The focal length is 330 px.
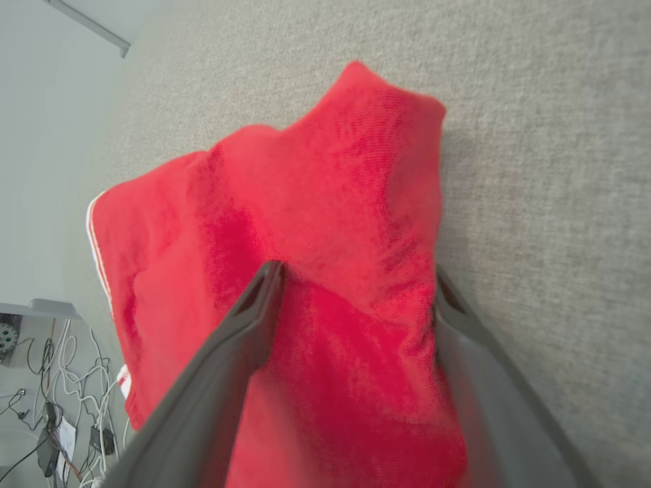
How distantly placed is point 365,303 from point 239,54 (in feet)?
0.608

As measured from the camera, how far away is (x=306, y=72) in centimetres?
15.7

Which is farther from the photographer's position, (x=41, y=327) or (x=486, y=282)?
(x=41, y=327)

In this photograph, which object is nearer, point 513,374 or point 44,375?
point 513,374

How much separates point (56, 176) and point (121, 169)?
1007mm

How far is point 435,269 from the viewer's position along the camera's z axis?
9.4 cm

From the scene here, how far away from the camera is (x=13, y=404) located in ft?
5.036

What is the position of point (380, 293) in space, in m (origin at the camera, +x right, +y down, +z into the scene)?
(0.015, 0.014, 0.094)

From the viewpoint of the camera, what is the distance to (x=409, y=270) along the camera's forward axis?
9.2 centimetres

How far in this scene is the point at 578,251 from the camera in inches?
3.02

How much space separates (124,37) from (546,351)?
1445 mm

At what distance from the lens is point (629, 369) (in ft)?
0.223

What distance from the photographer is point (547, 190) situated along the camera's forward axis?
8.3cm

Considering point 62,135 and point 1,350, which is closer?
point 62,135

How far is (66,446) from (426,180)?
4.922 ft

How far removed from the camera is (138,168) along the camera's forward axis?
285 mm

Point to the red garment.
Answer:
(310, 204)

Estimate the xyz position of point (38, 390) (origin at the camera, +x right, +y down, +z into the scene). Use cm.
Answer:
(-127.1, 64.8, 148.0)
